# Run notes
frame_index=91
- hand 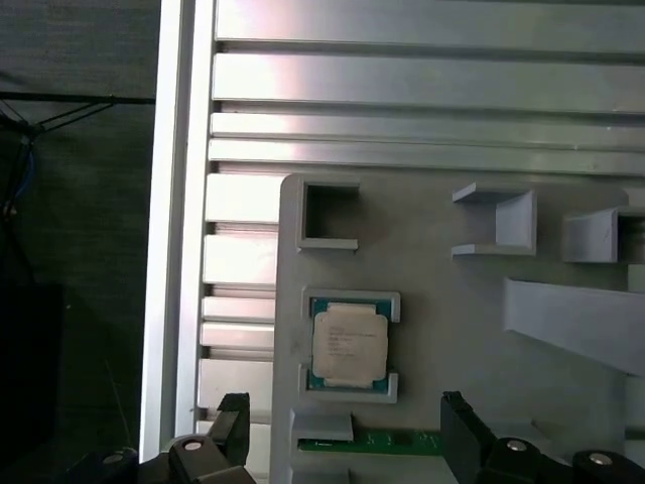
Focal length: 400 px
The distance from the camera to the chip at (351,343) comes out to 9 in.
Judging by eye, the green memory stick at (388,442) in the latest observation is 9 in from the camera.
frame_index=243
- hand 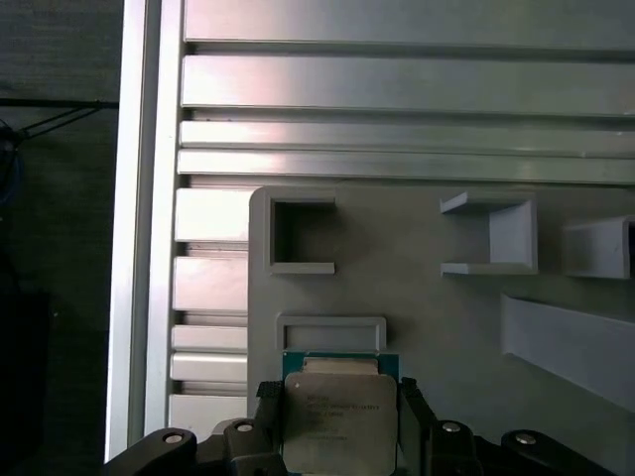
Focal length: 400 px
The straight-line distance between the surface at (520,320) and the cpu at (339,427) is 5 in.
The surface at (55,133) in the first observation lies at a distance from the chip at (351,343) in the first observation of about 49 in.
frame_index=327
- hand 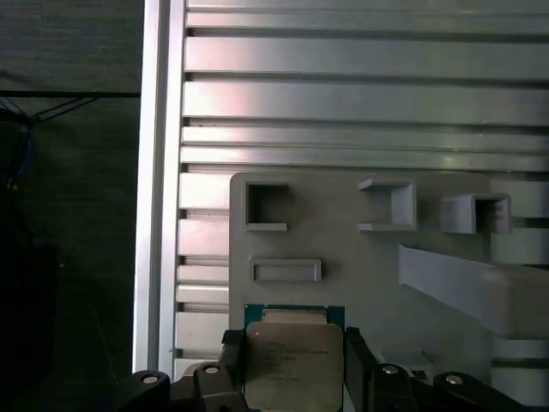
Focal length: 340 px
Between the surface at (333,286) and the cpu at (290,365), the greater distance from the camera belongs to the surface at (333,286).
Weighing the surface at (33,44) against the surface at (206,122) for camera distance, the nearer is the surface at (206,122).
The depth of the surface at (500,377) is 11 in.
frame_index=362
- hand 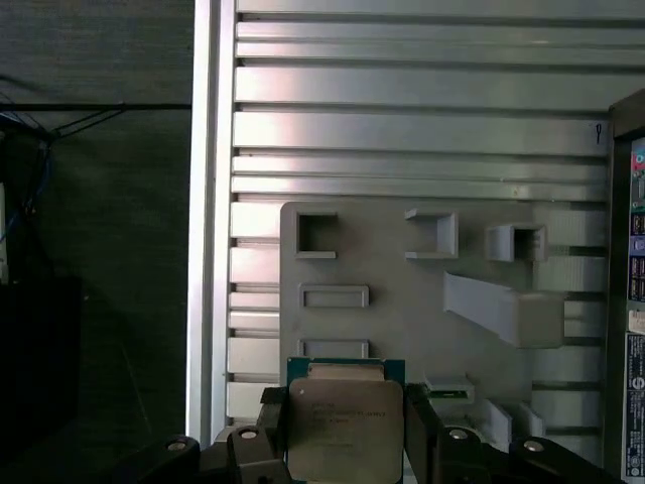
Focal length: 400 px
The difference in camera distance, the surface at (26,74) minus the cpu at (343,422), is 42 in.
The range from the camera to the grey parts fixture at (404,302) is 13 in.
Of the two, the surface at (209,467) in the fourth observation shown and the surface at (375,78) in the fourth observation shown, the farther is the surface at (375,78) in the fourth observation shown.
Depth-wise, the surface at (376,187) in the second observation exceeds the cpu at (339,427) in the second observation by 3 in.
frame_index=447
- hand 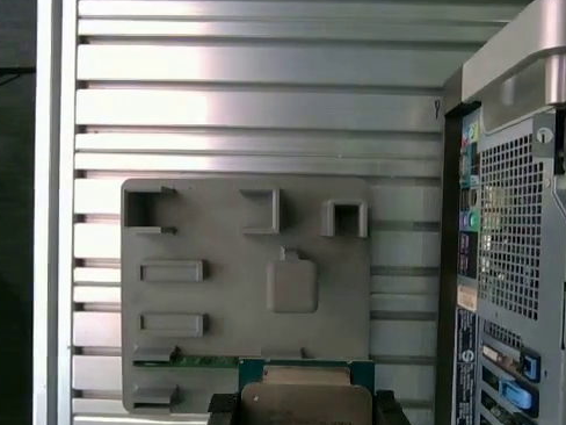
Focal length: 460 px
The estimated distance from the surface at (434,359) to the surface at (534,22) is 11 in.
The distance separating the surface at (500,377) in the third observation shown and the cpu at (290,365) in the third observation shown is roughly 9 in.
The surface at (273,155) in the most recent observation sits 16 in from the camera.
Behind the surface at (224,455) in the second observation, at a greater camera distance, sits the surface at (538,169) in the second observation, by 5 in.
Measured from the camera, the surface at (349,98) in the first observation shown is 10 in away.
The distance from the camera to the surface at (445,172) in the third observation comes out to 11 in.
